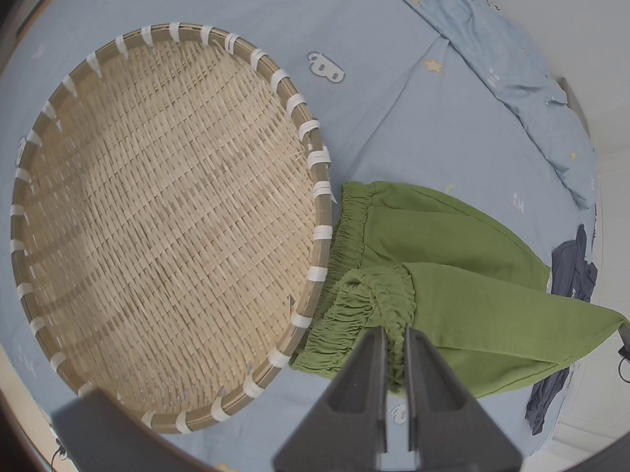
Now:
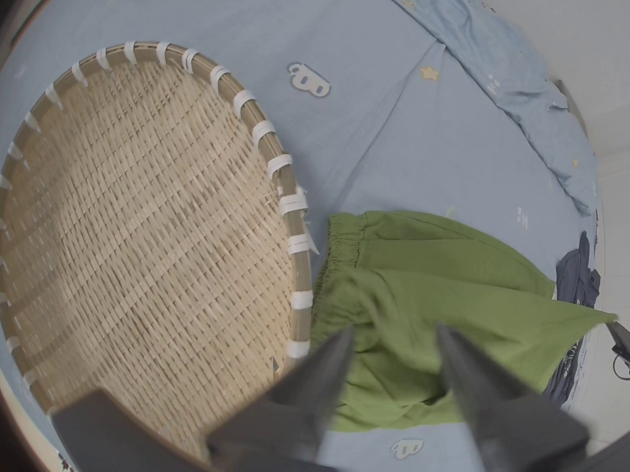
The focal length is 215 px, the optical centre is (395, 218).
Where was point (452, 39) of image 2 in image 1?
[455, 35]
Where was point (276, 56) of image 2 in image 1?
[297, 45]
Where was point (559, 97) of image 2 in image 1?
[558, 92]
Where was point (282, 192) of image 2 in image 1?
[312, 148]
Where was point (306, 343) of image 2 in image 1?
[324, 270]
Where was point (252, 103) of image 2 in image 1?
[288, 79]
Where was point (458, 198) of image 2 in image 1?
[456, 178]
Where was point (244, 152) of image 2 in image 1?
[274, 122]
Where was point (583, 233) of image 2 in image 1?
[580, 226]
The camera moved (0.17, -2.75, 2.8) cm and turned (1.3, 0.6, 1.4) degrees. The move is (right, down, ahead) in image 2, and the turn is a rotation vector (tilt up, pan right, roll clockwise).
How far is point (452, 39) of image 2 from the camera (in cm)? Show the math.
In image 1: (455, 35)
Lens distortion: too large to triangulate
Depth: about 33.3 cm
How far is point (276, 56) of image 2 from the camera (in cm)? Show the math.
In image 1: (297, 45)
Lens distortion: too large to triangulate
Depth: about 17.7 cm
